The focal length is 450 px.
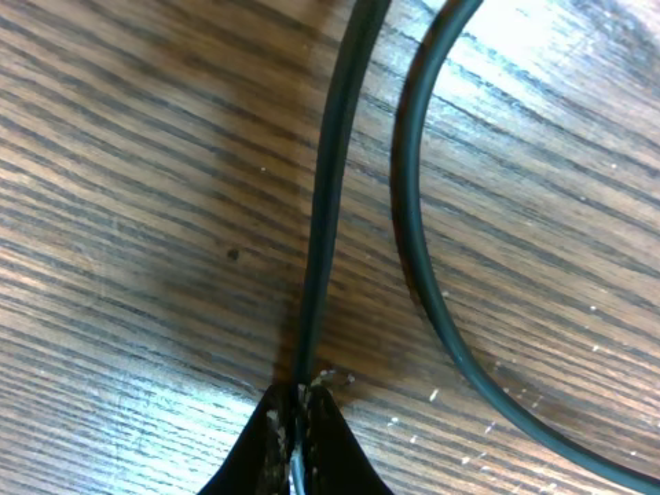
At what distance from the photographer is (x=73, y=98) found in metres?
0.074

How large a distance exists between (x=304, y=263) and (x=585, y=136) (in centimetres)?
5.4

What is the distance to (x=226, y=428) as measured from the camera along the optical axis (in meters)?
0.096

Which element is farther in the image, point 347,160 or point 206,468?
point 206,468

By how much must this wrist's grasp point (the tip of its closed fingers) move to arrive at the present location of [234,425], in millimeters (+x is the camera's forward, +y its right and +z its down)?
(1, -14, 5)

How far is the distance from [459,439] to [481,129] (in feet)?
0.217

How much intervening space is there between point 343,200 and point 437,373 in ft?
0.138

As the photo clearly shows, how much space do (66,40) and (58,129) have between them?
15 mm

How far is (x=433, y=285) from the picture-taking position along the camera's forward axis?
0.087 metres

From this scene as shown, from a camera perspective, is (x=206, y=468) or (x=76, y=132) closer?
(x=76, y=132)

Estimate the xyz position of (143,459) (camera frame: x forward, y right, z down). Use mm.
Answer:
(98, -42, 48)

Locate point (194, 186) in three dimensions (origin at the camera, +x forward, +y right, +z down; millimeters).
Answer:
(79, -25, -11)

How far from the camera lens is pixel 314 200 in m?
0.081

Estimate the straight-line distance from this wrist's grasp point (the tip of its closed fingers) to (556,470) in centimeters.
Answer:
6.1

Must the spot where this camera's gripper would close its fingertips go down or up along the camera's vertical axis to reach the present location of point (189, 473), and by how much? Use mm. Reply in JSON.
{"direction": "down", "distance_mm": 18}

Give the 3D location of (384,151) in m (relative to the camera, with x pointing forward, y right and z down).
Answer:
(0.079, 0.009, -0.017)

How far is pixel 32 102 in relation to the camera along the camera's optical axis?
0.241 feet

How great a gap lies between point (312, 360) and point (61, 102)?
66 mm

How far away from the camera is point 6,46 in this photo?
70mm

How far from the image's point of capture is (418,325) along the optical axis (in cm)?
9.0

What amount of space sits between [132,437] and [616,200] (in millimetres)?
109

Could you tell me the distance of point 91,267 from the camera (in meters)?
0.083

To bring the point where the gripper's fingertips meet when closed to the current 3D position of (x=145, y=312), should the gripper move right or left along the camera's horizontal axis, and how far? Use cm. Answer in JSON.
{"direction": "left", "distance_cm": 3.0}

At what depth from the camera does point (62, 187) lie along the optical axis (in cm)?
7.8
